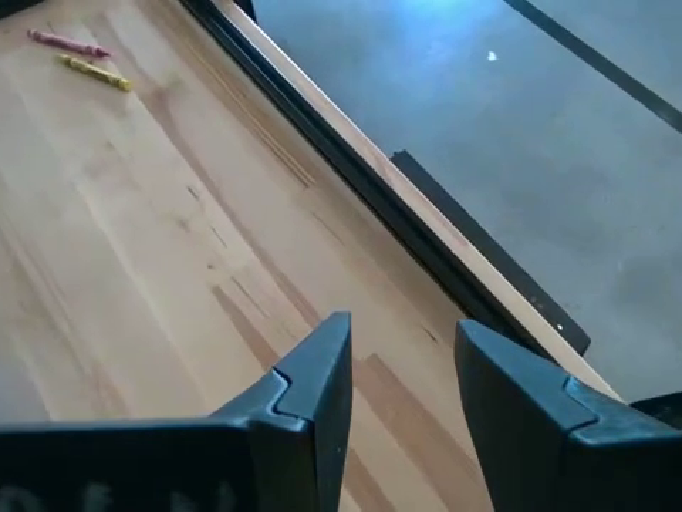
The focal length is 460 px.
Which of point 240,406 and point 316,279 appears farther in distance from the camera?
point 316,279

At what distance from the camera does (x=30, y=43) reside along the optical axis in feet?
1.608

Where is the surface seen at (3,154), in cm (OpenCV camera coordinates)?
(-30.1, -9.1, 43.0)

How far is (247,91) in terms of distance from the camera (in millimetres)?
449

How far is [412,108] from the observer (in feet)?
5.000

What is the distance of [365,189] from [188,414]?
215mm

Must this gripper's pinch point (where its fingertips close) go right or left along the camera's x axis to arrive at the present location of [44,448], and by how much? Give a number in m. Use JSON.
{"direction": "left", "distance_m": 0.041}

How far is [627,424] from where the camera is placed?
5.9cm

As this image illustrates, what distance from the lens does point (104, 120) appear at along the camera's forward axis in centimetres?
44.2

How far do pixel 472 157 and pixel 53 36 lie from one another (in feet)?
3.887

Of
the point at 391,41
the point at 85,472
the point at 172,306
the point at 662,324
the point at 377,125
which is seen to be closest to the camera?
the point at 85,472

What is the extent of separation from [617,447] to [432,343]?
0.966 ft

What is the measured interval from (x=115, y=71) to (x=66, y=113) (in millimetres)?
63

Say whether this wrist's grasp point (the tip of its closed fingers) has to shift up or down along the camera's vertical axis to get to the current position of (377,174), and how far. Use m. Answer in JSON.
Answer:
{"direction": "up", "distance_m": 0.086}

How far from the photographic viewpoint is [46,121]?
444 mm

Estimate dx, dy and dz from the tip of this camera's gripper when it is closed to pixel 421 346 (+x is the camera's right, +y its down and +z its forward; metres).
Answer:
(0.042, 0.048, 0.228)

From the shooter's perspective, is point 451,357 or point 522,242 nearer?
point 451,357

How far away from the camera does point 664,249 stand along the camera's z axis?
1.274 meters

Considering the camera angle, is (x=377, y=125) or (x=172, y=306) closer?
(x=172, y=306)

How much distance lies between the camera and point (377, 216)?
1.253 feet

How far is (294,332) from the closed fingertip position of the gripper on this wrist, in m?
0.247

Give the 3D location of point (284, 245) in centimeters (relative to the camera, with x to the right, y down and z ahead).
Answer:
(-4.4, -0.9, 37.7)

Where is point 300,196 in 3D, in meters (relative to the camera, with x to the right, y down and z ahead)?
(-0.033, -0.050, 0.396)

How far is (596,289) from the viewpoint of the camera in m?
1.230

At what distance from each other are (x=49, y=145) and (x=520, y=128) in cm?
138.3

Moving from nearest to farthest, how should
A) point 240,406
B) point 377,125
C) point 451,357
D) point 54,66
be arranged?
point 240,406 < point 451,357 < point 54,66 < point 377,125

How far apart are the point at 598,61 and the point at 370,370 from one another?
1.737 meters
